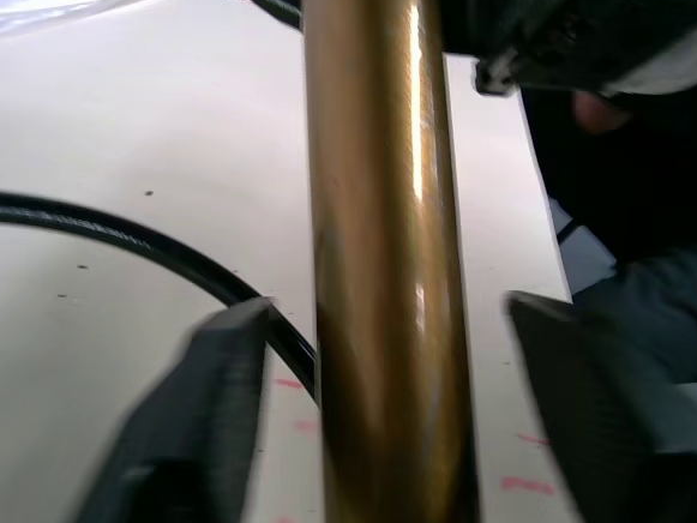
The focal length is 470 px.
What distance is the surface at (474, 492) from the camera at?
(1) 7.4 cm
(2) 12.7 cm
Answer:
1
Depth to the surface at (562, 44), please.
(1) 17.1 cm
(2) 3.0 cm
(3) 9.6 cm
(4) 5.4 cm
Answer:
3
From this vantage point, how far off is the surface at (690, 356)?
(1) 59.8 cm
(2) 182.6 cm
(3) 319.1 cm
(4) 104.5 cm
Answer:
1
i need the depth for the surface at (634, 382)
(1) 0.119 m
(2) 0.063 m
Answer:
2
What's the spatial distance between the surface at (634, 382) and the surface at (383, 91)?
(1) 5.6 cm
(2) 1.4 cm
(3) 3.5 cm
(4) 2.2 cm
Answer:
1
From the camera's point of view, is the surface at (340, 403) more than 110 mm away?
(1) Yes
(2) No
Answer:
2
